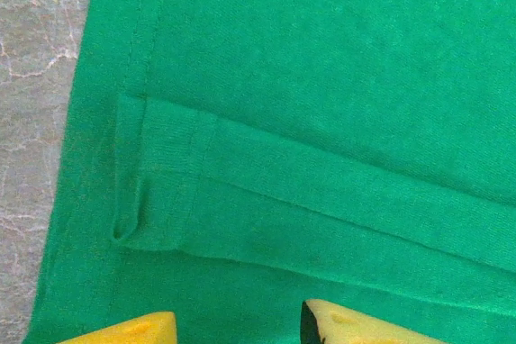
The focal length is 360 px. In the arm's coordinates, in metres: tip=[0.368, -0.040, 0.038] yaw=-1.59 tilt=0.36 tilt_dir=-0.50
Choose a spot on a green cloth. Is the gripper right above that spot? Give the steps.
Green cloth: pixel (288, 137)
Where the gripper would land: (227, 287)
Gap right in the picture ≈ 0.020 m
Gap up in the picture ≈ 0.046 m
Picture right, in the arm's axes = (cos(yaw), sin(yaw)) = (cos(-1.59), sin(-1.59)) = (-0.019, -1.000)
Picture up, in the arm's axes = (-sin(yaw), cos(yaw)) = (1.000, -0.019)
Move = gap right * picture right + gap up * picture up = 0.020 * (-0.019, -1.000) + 0.046 * (1.000, -0.019) = (0.046, -0.021) m
Target = tip + move = (0.368, -0.040) + (0.046, -0.021) = (0.414, -0.061) m
Length of the move = sqrt(0.046^2 + (-0.021)^2) = 0.051 m
Lined up (within 0.02 m)? 0.051 >= 0.02, so no
